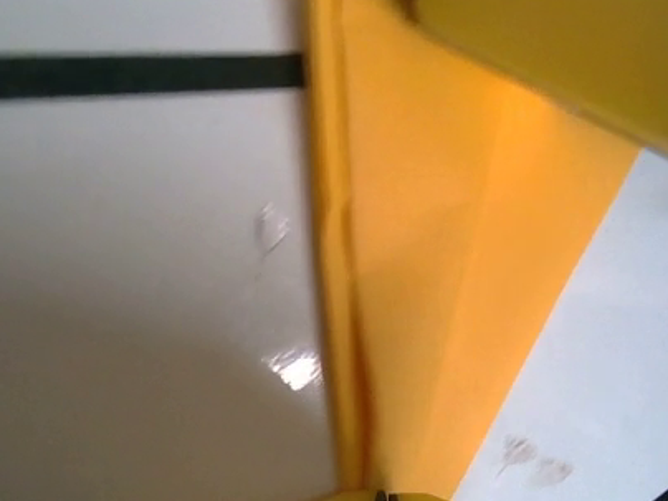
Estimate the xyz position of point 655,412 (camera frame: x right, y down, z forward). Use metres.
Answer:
(0.072, 0.036, 0.140)

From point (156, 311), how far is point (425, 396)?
4.3 cm

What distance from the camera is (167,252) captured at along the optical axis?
0.07m

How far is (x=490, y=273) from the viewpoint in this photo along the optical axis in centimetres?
9.9

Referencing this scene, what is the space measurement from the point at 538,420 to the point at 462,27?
73mm

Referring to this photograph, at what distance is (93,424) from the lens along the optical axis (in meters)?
0.07

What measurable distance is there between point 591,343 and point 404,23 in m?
0.07

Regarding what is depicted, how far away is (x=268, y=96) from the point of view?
73mm

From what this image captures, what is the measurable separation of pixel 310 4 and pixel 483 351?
57 millimetres

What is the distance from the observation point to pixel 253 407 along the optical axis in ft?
0.26

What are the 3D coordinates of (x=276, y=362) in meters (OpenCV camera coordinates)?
(-0.007, 0.014, 0.079)

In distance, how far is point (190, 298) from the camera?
0.234 ft

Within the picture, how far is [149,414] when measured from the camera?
71mm

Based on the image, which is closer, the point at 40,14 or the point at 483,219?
the point at 40,14

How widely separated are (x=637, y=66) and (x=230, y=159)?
4.1 centimetres

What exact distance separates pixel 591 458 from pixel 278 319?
0.08m

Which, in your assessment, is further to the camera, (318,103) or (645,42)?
(318,103)

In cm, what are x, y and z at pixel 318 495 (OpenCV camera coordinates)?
(-0.2, 3.3, 8.6)

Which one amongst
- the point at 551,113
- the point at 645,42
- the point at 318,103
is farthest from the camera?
the point at 551,113

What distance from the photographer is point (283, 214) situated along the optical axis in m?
0.08

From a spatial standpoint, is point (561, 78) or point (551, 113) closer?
point (561, 78)

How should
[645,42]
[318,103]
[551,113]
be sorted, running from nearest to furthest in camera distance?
[645,42]
[318,103]
[551,113]

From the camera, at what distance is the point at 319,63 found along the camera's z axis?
7.5 centimetres
